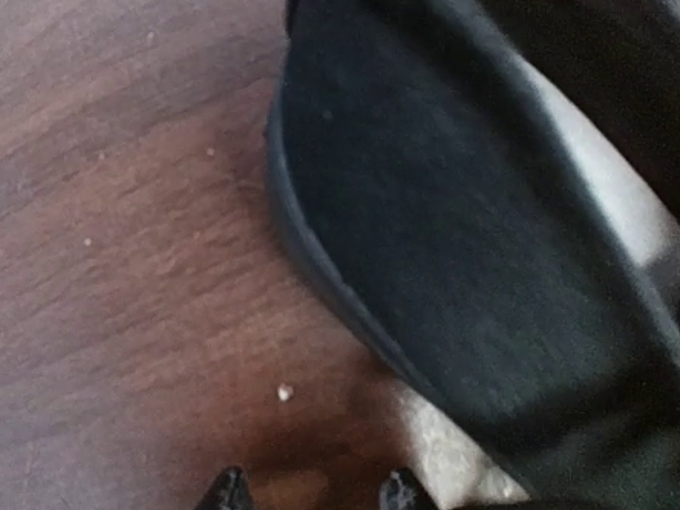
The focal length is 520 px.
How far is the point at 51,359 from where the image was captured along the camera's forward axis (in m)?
0.097

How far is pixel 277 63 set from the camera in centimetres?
10.3

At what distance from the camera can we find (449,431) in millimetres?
105

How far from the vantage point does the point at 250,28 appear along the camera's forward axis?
103 millimetres

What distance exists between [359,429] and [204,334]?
0.122 feet

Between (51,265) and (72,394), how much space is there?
0.092 ft

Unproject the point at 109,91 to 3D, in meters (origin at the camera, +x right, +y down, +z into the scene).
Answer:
(-0.050, -0.035, 0.100)

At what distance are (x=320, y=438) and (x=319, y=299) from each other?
0.096 feet

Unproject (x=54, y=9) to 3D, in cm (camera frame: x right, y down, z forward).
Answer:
(-6.7, -5.7, 9.9)

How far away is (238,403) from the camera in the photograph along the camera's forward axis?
3.97 inches

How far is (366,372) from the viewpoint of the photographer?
0.340 ft

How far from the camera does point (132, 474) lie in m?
0.098

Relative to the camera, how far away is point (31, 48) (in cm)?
9.8

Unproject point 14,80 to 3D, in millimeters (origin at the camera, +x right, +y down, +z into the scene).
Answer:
(-75, -40, 98)

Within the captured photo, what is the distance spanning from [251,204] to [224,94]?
0.024 meters

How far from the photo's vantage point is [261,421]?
101mm

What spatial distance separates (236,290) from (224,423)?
28mm

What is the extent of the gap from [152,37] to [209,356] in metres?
0.070
